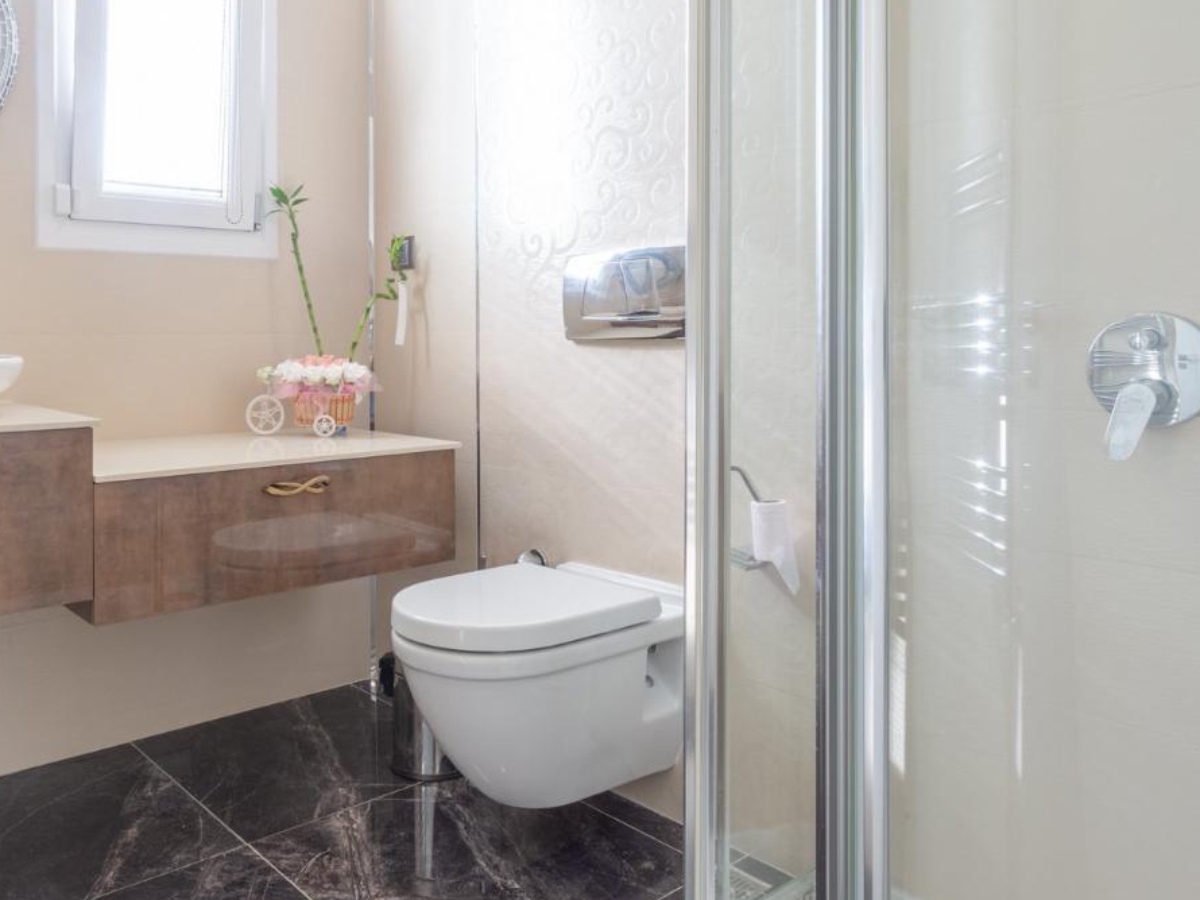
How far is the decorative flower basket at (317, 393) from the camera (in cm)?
245.5
